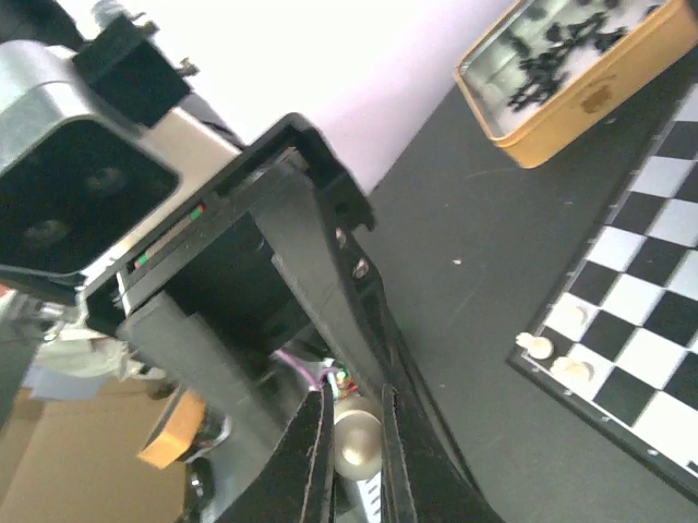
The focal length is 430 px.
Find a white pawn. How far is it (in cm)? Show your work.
Location: (539, 348)
Opposite edges: (516, 342), (553, 351)
Size in the image = sqrt((553 - 516)**2 + (351 - 342)**2) = 38 px
True size ~ 3.2 cm
Distance from the camera = focal length * true size / size in the image = 430 * 3.2 / 38 = 36.2 cm
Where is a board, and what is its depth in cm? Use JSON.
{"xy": [630, 283], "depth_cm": 31.3}
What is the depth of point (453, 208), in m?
0.527
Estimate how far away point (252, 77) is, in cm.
62.4
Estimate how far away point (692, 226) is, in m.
0.296
